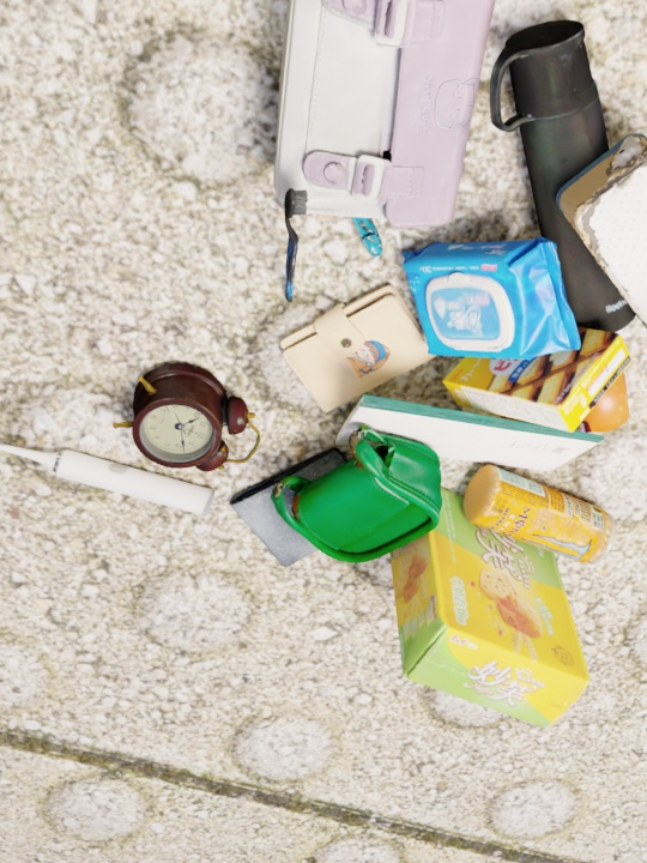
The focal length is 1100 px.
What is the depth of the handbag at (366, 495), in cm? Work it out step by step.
Edges: (300, 534), (435, 452)
Real size across the view ≈ 14.1 cm
Size in the image = √((435 - 300)² + (534 - 452)²) = 158 px
Depth = focal length × real size / size in the image = 1100 × 14.1 / 158 = 98.2 cm
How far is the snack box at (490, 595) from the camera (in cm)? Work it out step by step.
Edges: (453, 492), (453, 695)
Real size across the view ≈ 18.8 cm
Size in the image = 695 - 492 = 203 px
Depth = focal length × real size / size in the image = 1100 × 18.8 / 203 = 101.9 cm
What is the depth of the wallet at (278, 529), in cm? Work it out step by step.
Edges: (238, 515), (344, 456)
Real size across the view ≈ 11.7 cm
Size in the image = √((344 - 238)² + (515 - 456)²) = 121 px
Depth = focal length × real size / size in the image = 1100 × 11.7 / 121 = 106.4 cm
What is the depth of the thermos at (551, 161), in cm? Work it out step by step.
Edges: (532, 25), (604, 330)
Real size across the view ≈ 24.7 cm
Size in the image = √((604 - 532)² + (330 - 25)²) = 313 px
Depth = focal length × real size / size in the image = 1100 × 24.7 / 313 = 86.8 cm
